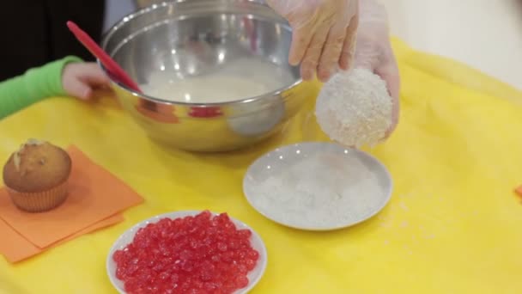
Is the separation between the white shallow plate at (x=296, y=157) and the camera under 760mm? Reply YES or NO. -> NO
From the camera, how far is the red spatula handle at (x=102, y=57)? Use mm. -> 996mm
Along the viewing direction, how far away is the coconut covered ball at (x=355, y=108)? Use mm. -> 919mm
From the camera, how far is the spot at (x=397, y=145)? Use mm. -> 1040mm
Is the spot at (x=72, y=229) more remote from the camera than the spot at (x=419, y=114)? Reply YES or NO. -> NO
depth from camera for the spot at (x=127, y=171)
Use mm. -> 1013mm
